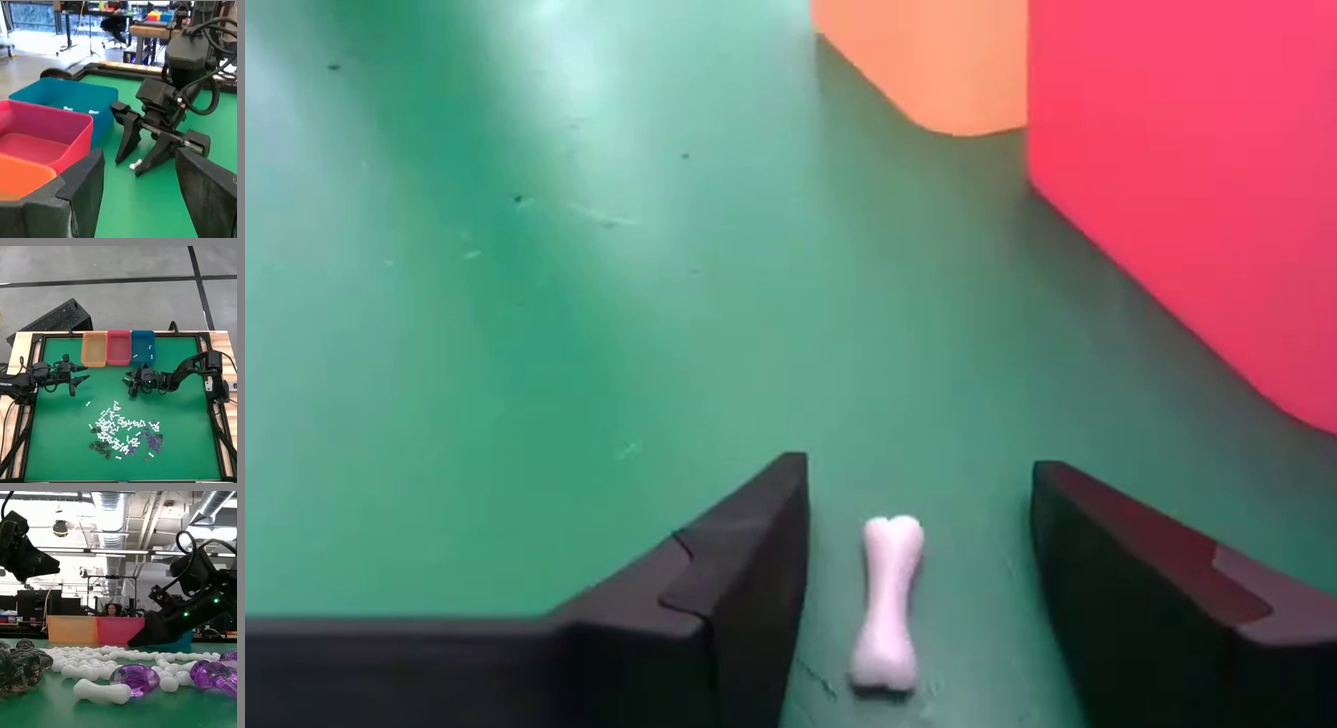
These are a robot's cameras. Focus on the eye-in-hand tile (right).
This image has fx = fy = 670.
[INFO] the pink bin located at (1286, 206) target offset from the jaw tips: 5.5 cm to the right, 4.4 cm up, 0.9 cm forward
